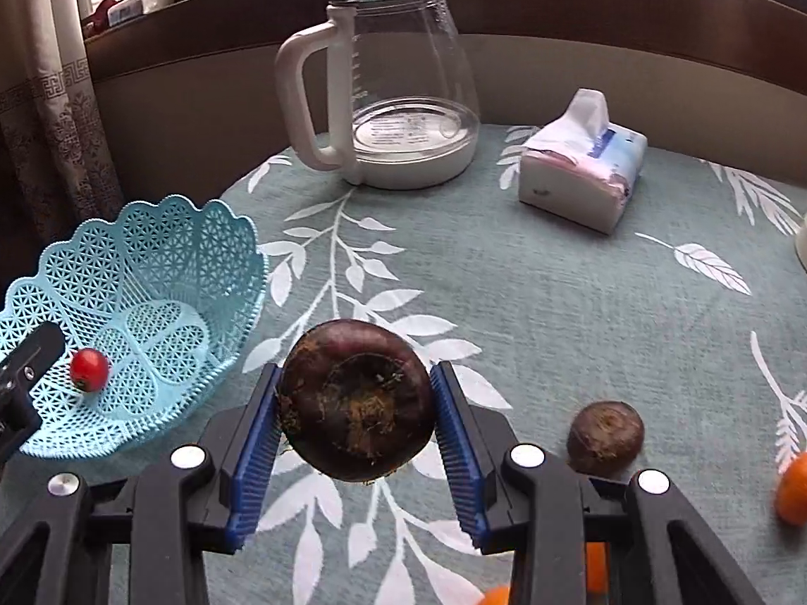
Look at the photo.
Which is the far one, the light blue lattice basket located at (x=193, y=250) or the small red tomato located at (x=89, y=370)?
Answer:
The light blue lattice basket.
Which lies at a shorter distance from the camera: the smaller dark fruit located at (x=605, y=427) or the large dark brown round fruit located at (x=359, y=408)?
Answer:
The large dark brown round fruit is closer.
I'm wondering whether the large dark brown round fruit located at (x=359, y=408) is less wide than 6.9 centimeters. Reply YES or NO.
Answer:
YES
